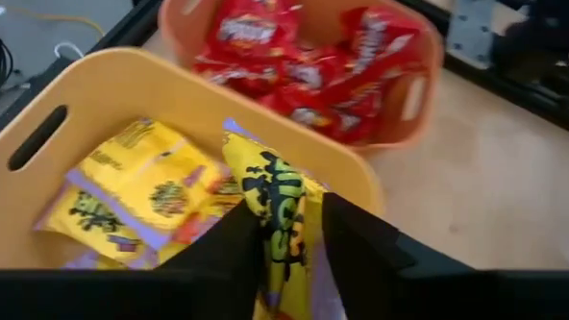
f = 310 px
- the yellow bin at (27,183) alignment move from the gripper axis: 151mm left, then 23mm down
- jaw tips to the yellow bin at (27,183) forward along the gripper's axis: 64mm
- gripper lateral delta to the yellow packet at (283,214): 7mm left
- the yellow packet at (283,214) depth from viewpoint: 87mm
